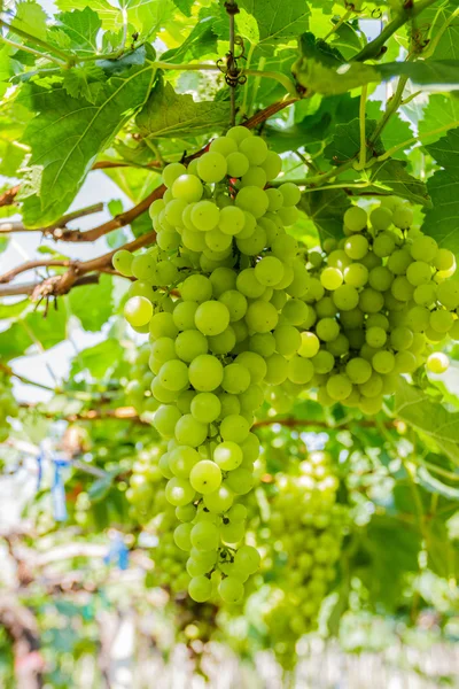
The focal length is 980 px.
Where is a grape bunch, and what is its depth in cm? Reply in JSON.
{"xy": [217, 340], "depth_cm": 51.6}
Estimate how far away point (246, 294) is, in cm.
52.4
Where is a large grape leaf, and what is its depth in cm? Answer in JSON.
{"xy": [75, 137], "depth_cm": 59.2}
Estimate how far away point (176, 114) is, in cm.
59.6
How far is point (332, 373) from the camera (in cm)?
65.7
